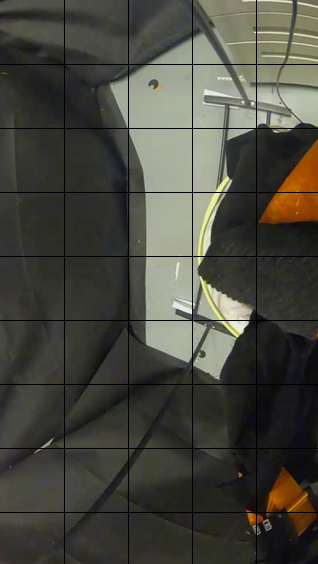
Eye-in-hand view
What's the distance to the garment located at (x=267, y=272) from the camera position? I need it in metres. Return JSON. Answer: {"value_m": 0.096}
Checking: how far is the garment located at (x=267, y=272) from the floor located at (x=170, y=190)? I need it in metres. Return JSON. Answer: {"value_m": 0.972}
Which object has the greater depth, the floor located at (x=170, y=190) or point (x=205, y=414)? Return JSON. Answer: {"value": "point (x=205, y=414)"}
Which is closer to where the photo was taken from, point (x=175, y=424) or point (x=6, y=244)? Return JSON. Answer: {"value": "point (x=6, y=244)"}
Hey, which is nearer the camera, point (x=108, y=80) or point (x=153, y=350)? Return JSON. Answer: {"value": "point (x=108, y=80)"}
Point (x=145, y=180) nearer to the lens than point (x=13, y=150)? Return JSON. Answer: {"value": false}
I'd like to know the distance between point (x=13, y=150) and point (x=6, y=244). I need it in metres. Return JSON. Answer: {"value_m": 0.287}
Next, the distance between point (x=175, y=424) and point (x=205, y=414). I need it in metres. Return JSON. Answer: {"value_m": 0.219}
